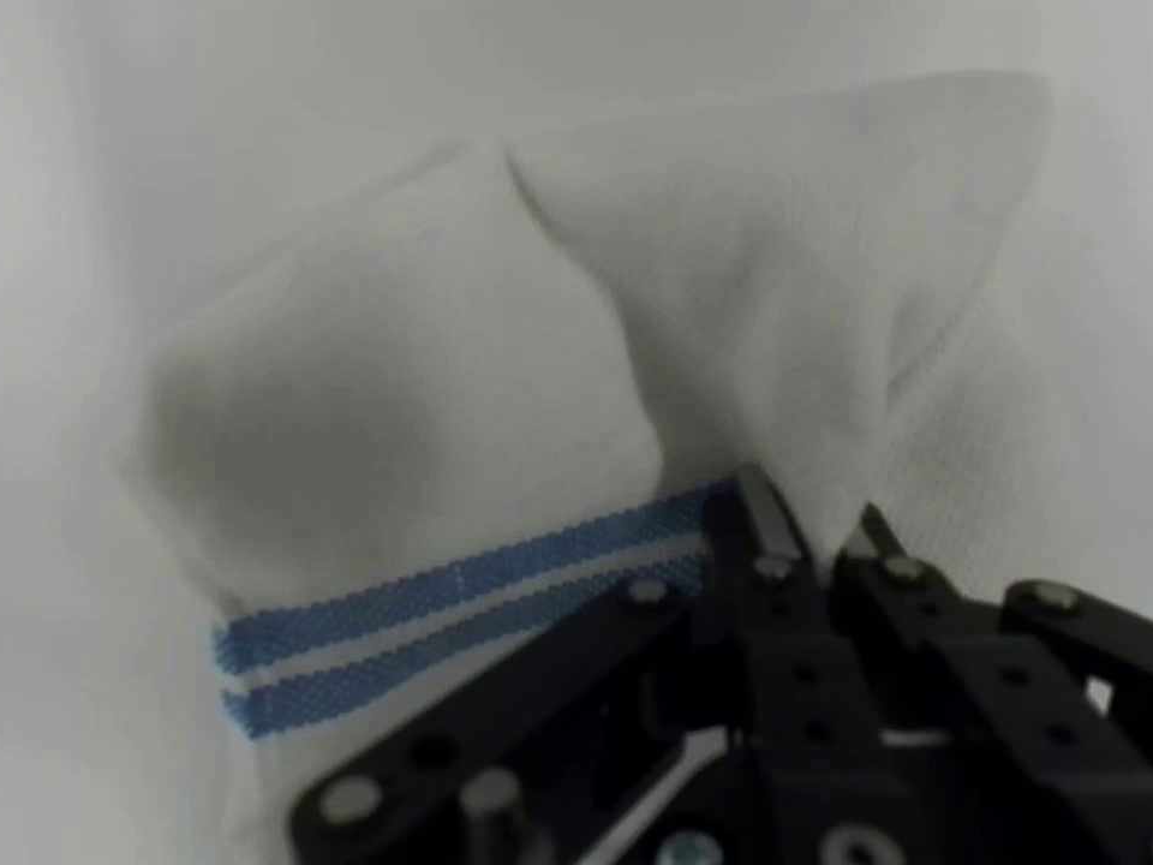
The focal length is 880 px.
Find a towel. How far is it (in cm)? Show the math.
Pixel: (632, 304)
Opposite edges: (185, 570), (987, 271)
Size in the image = √((987 - 185)² + (570 - 271)²) = 856 px
Physical size ≈ 15.3 cm
Depth = focal length · physical size / size in the image = 880 · 15.3 / 856 = 15.7 cm
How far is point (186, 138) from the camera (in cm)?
14.3
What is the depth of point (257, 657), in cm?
15.6
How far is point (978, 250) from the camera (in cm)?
16.0
